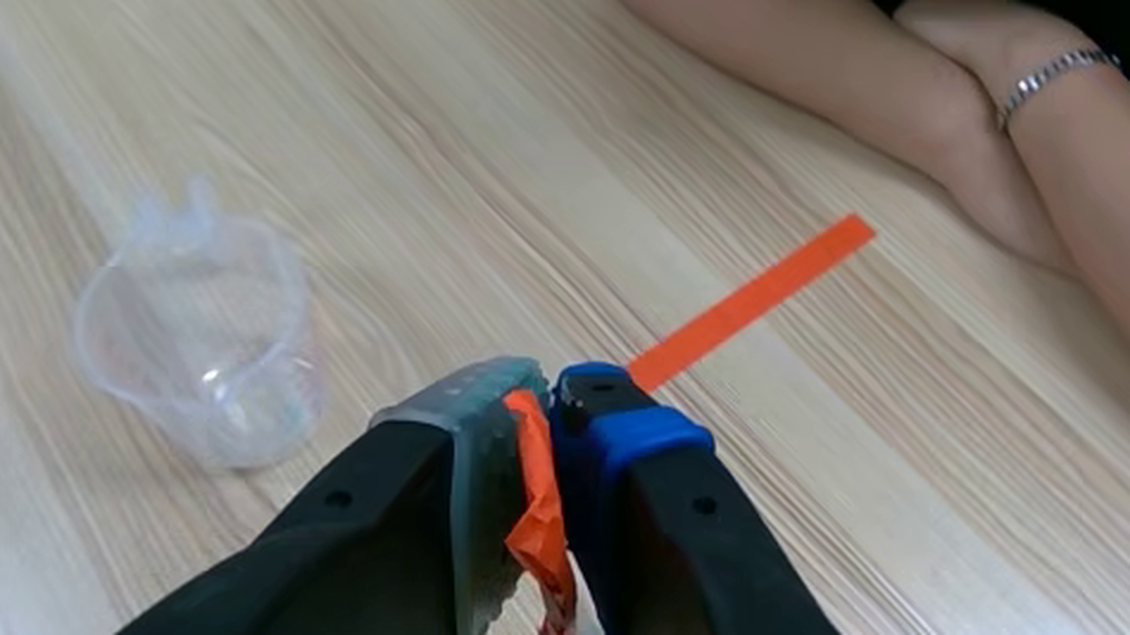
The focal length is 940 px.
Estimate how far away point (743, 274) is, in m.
0.500
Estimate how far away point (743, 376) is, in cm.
46.9
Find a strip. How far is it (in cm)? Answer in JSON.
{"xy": [698, 338], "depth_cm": 48.0}
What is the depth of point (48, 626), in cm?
40.6
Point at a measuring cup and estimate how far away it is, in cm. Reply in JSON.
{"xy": [193, 331], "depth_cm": 47.5}
